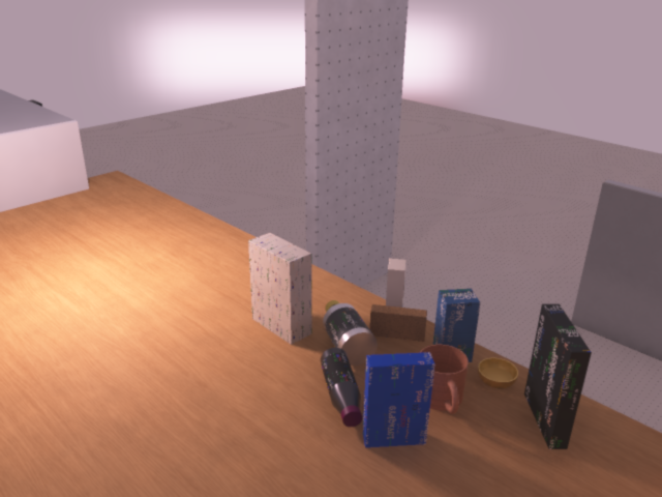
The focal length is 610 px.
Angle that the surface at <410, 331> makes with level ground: 90 degrees
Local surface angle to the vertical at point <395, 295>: 0 degrees
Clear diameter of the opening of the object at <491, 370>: 61 millimeters
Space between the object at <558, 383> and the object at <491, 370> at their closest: 20 millimeters
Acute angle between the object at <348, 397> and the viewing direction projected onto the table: 11 degrees
